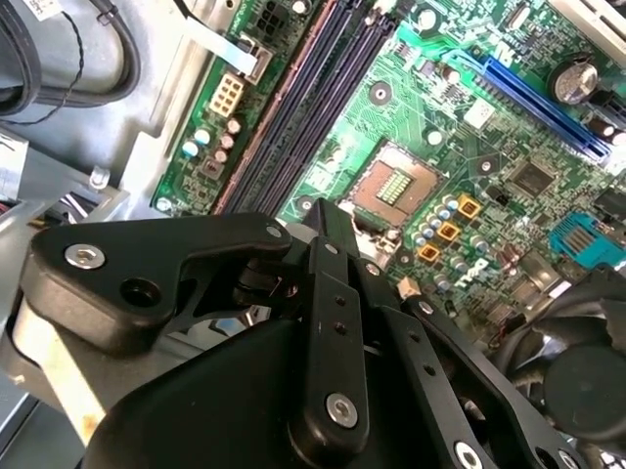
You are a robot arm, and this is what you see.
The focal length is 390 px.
### Is it the case that the spot at pixel (x=444, y=414) lies farther from the camera than the spot at pixel (x=321, y=113)? Write 1 for yes and 0 for no.
0

### please estimate depth for the spot at pixel (x=168, y=191)
A rough figure will do.
The spot at pixel (x=168, y=191) sits about 23 centimeters away.

### Ranking the spot at pixel (x=194, y=271) and the spot at pixel (x=405, y=270) by distance from the camera, which comes out farther?
That would be the spot at pixel (x=405, y=270).

### Distance of the spot at pixel (x=350, y=387) from camera < 3 centimeters? Write 1 for yes and 0 for no.
0

### So how far away from us is the spot at pixel (x=242, y=166) in this picture? A rough figure will do.
Estimated at 20 centimeters.

